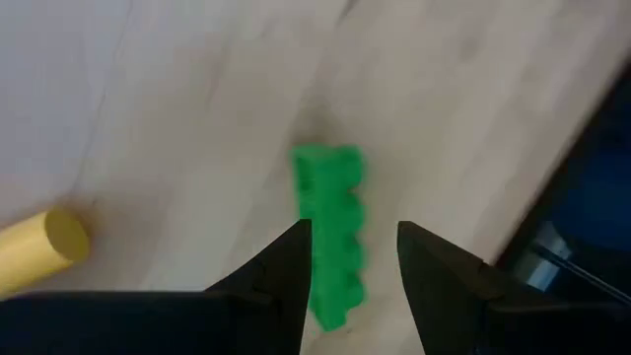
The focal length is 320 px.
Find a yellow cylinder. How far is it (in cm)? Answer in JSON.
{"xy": [40, 246], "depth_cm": 15.2}
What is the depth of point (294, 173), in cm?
21.1
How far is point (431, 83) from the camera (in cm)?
22.1
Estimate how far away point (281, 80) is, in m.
0.189
